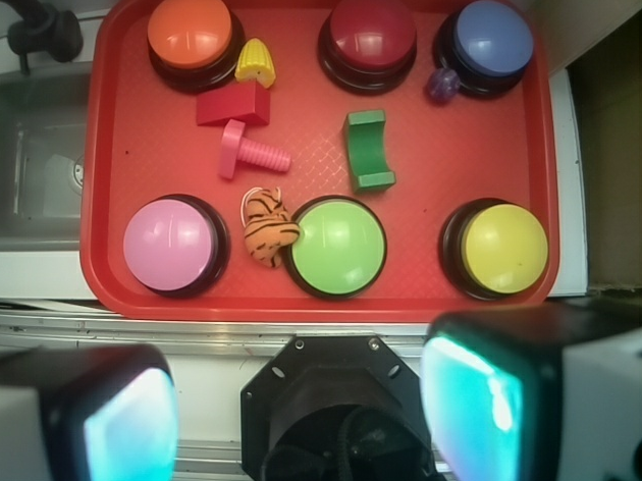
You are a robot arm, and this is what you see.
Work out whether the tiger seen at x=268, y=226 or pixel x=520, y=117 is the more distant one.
Pixel x=520, y=117.
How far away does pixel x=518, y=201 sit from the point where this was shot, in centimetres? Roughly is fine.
Approx. 31 cm.
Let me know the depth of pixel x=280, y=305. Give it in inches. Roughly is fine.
Approx. 11 in.
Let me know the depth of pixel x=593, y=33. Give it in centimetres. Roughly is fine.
Approx. 26 cm.
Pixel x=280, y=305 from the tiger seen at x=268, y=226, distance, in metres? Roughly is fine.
Approx. 0.07 m.
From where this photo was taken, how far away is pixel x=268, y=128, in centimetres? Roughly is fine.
Approx. 29 cm.
